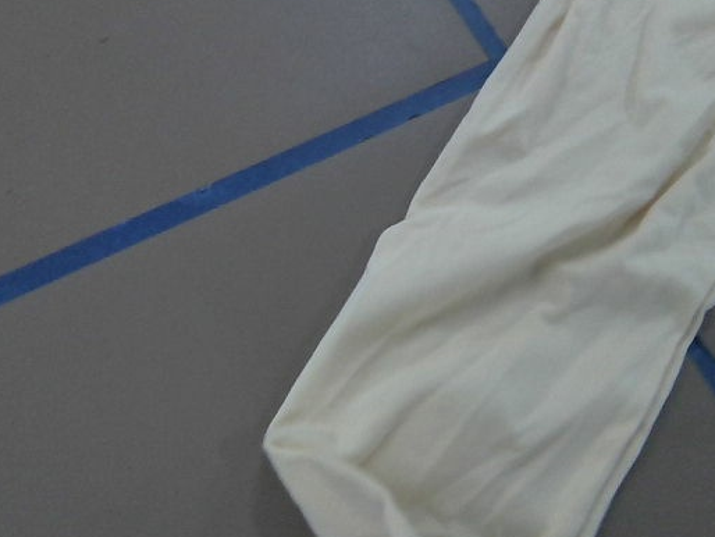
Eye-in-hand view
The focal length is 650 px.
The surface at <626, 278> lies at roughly 9.5 in from the camera.
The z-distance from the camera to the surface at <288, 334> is 9.0 in.
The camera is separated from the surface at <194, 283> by 9.1 in.
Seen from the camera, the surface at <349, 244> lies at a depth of 9.5 in.
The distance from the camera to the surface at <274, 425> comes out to 8.4 in.
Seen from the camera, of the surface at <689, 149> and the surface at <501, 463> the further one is the surface at <689, 149>.
